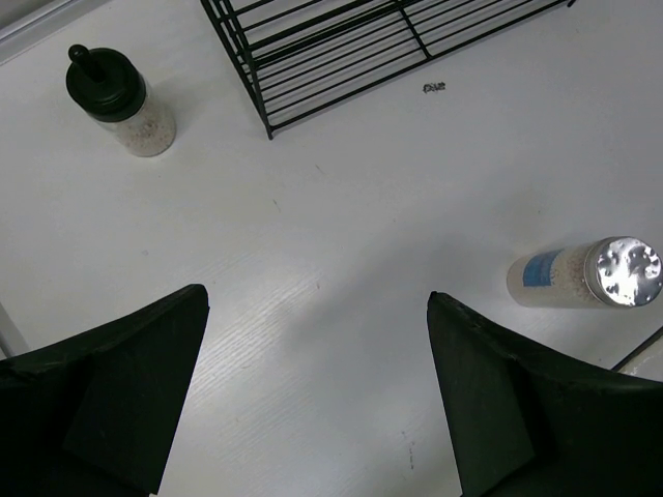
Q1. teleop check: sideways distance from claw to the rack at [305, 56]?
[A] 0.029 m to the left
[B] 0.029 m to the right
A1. [A] 0.029 m to the left

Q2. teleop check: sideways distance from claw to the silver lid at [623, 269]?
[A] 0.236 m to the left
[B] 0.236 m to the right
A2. [B] 0.236 m to the right

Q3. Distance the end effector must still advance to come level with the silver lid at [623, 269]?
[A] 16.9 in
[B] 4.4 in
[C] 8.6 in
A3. [B] 4.4 in

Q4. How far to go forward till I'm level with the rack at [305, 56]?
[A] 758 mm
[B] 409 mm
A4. [B] 409 mm

